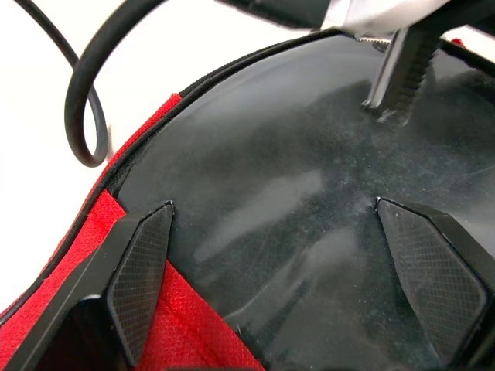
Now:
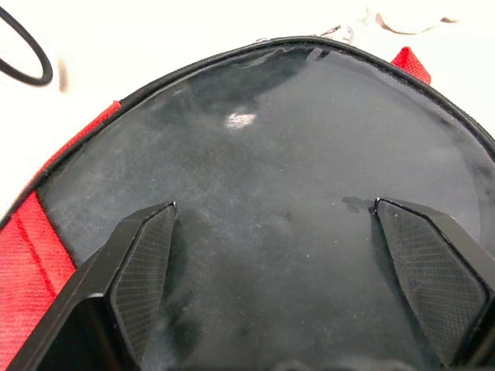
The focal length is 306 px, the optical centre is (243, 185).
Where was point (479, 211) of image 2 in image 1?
out of view
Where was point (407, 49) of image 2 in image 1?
[458, 40]
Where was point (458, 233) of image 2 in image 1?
on the gripper
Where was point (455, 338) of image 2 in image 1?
on the gripper
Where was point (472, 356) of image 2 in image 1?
on the gripper
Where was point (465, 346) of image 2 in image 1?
on the gripper
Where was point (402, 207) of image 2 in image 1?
on the gripper
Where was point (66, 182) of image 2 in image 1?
[158, 183]
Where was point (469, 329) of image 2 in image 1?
on the gripper
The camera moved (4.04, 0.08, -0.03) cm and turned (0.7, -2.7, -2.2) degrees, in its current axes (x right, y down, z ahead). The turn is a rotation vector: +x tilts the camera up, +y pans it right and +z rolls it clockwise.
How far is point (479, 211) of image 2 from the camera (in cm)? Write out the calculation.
Match in image 1: out of view, so can't triangulate
Estimated depth: about 10.4 cm
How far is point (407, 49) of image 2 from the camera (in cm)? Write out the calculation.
Match in image 1: (458, 40)
Lens distortion: small
Corrected for the turn = (458, 40) rotated by (-0.7, 2.7, 2.2) degrees = (485, 48)
Parallax in x = 485 - 407 = 78 px
Pixels from centre = 485 - 243 = 242 px
Depth = (focal length * move right - pixels from centre * move ahead) / parallax = (306 * 4.04 - 242 * (-0.03)) / 78 = (1236.24 - (-7.26)) / 78 = 1243.5 / 78 = 15.9 cm
